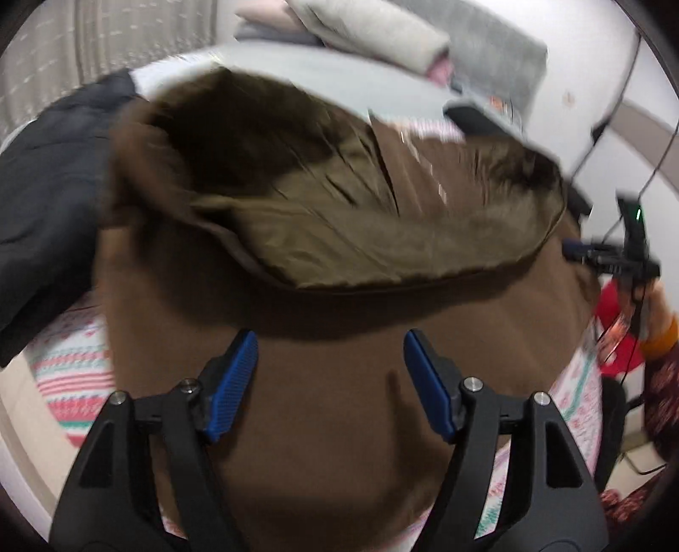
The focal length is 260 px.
### Say the depth of the brown coat at [323, 425]. Answer in a sentence.
It's roughly 11.0 centimetres from the lens.

### Say the depth of the spot at pixel [323, 358]. Answer in a sentence.
It's roughly 13.0 centimetres from the lens.

### Say the depth of the spot at pixel [385, 315]. Answer in a sentence.
It's roughly 14.9 centimetres from the lens.

### Say the depth of the spot at pixel [147, 308]. Answer in a sentence.
It's roughly 12.2 centimetres from the lens.

